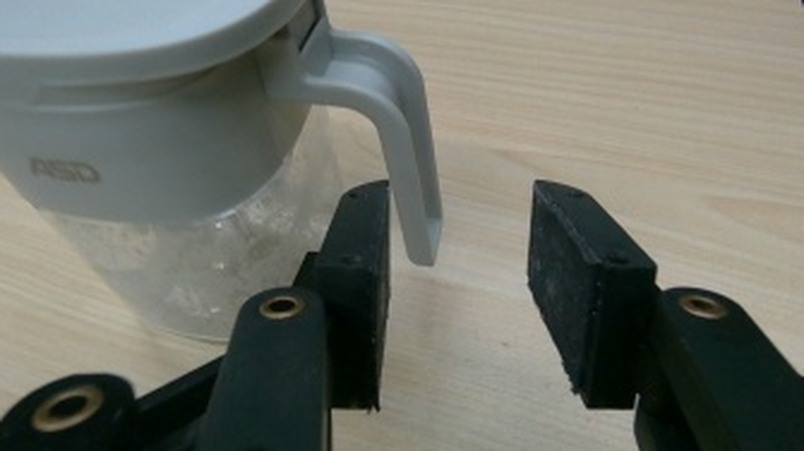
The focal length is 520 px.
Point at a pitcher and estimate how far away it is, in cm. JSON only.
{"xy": [128, 118], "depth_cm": 10.0}
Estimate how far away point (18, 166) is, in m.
0.113
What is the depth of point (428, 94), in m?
0.261
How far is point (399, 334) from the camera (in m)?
0.176
